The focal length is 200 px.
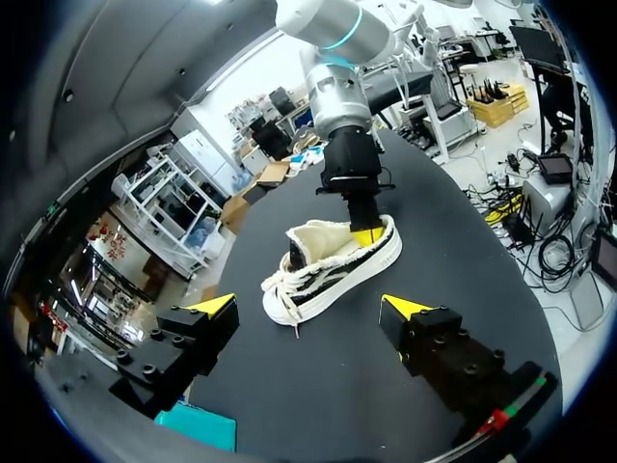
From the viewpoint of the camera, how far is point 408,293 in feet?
0.808

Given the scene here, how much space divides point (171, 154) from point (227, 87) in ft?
6.752

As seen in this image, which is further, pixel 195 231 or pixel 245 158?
pixel 245 158

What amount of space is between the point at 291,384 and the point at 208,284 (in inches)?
104.44

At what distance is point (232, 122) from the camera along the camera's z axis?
167.23 inches

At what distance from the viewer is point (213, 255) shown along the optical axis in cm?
285.0

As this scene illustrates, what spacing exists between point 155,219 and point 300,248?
9.824ft

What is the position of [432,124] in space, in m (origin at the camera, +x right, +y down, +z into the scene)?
(0.943, -0.784, 1.228)

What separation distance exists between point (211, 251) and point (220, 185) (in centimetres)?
159.7

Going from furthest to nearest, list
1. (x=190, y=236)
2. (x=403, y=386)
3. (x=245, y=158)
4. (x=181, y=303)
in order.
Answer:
1. (x=245, y=158)
2. (x=190, y=236)
3. (x=181, y=303)
4. (x=403, y=386)

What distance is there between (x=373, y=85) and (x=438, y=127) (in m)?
0.641

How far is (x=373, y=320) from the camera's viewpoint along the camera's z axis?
251 millimetres

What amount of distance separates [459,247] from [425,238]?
0.197ft

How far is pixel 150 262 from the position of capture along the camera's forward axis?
331.2cm

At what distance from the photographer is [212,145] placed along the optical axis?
4.099m

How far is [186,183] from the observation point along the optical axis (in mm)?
3304

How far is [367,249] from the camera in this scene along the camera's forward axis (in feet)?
0.877

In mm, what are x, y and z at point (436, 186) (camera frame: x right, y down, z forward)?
(243, -77, 335)

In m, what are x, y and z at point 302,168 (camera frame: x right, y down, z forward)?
(-0.061, -0.429, 1.468)

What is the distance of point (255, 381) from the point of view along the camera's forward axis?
27.2 centimetres

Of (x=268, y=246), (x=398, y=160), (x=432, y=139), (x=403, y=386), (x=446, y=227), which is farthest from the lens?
(x=432, y=139)

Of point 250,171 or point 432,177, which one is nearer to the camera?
point 432,177

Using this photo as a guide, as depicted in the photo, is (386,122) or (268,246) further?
(386,122)
